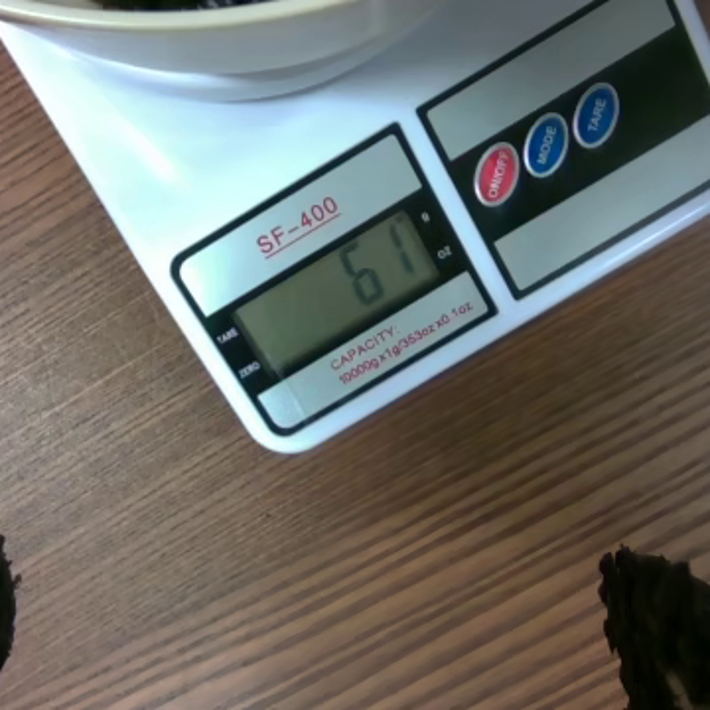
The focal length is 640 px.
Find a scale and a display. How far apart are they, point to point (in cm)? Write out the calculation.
Scale: at (365, 217), depth ≈ 16.1 cm
Display: at (377, 267), depth ≈ 16.4 cm
Gap in the image plane ≈ 1.2 cm
Depth gap = 16.4 - 16.1 = 0.3 cm
Distance = √(gap in the image plane² + depth gap²) = √(1.2² + 0.3²) = 1.2 cm
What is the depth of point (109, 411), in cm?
18.7
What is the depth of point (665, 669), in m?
0.09
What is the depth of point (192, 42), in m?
0.09
